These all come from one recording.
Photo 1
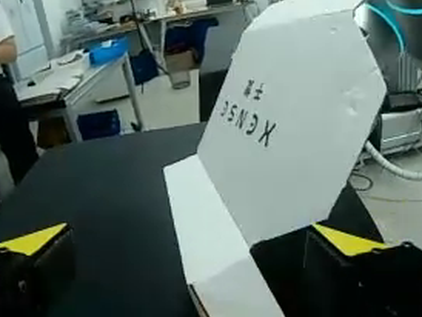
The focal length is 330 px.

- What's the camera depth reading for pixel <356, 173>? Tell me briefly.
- Depth: 1.68 m.
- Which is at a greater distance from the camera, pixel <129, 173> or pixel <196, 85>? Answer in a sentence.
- That would be pixel <196, 85>.
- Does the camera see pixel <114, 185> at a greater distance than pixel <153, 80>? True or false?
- False.
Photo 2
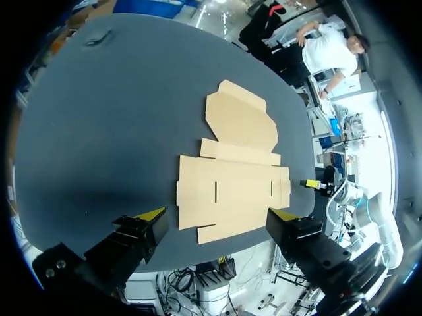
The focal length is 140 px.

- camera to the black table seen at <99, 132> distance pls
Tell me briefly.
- 0.17 m.
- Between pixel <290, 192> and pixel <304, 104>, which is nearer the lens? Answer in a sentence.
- Pixel <290, 192> is closer to the camera.
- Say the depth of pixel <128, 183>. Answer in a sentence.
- I'd say 0.20 m.
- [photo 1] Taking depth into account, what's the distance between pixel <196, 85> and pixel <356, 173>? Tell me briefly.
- Around 2.29 m, point to point.
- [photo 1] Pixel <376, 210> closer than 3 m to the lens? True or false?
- True.
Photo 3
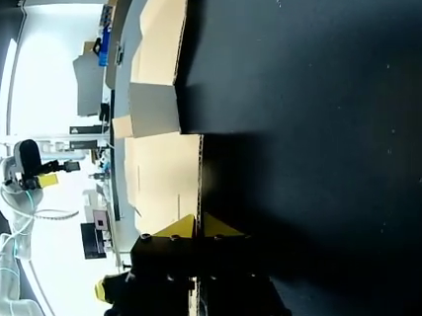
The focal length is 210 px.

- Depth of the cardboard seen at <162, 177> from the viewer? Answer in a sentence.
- Its depth is about 0.20 m.
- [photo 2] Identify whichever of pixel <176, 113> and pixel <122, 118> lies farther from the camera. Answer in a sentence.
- Pixel <176, 113> is further away.
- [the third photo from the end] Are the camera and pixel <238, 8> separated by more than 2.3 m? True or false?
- True.
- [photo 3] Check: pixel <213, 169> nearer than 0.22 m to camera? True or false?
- True.
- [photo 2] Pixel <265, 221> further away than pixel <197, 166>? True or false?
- True.
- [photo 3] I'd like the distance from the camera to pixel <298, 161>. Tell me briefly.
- Estimated at 0.07 m.
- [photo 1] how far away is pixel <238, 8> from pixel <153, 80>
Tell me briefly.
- Straight line: 1.45 m.
